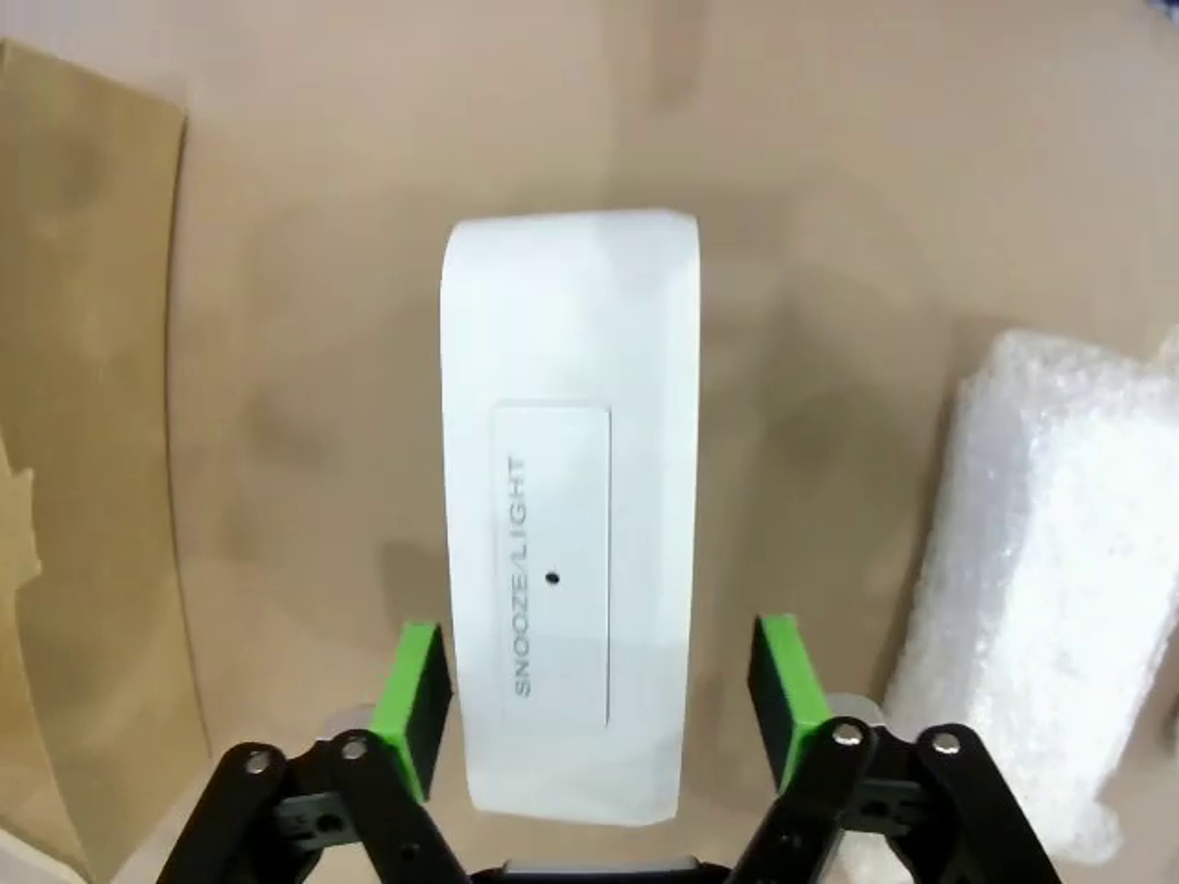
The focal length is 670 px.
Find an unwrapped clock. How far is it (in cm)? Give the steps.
Pixel: (571, 369)
Edge pixels: (446, 519), (693, 519)
Apparent size = 693 − 446 = 247 px
Real size ≈ 4.5 cm
Depth = focal length × real size / apparent size = 670 × 4.5 / 247 = 12.2 cm
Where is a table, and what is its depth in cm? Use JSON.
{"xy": [887, 220], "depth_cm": 17.7}
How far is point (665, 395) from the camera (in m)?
0.116
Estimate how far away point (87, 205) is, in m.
0.139
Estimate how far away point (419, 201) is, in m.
0.181
